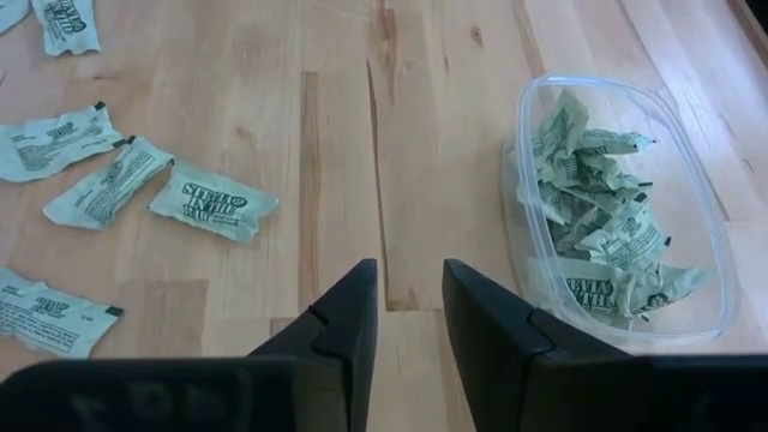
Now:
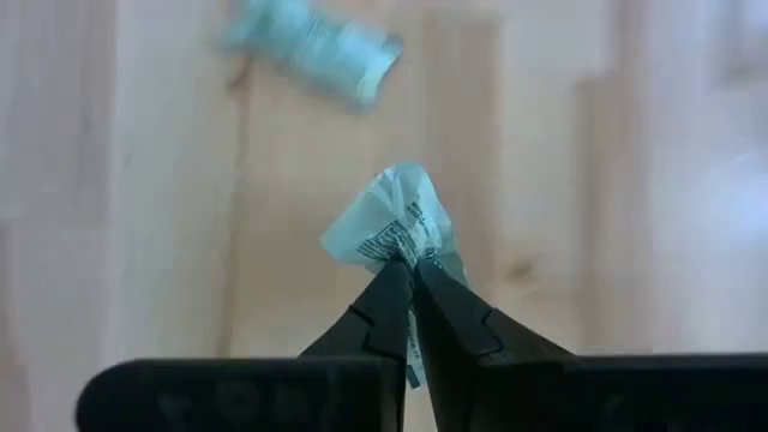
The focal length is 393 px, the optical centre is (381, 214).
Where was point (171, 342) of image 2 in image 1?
out of view
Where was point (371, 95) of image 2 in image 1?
[82, 357]
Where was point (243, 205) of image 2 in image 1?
out of view
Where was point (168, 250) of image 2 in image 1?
out of view
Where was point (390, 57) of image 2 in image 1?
[107, 323]
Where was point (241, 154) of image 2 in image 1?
out of view
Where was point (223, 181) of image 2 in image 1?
out of view
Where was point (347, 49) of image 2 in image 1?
[68, 322]
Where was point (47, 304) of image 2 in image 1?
out of view
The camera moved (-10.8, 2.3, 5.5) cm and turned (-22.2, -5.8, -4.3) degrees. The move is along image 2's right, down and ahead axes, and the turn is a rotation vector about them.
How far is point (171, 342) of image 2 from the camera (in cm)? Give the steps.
Match in image 1: out of view, so can't triangulate
Estimated depth ≈ 12.9 cm
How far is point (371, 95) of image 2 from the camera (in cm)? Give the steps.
Match in image 1: (82, 357)
Lens distortion: small
Without the rotation = (82, 357) rotated by (22.2, 5.8, 4.3) degrees = (150, 176)
Shift in x = 150 − 371 = -221 px
Pixels from centre = 150 − 381 = -231 px
Depth = (focal length × move right − pixels from centre × move ahead) / shift = (393 × (-10.8) − (-231) × 5.5) / (-221) = (-4244.4 − (-1270.5)) / (-221) = -2973.9 / (-221) = 13.5 cm
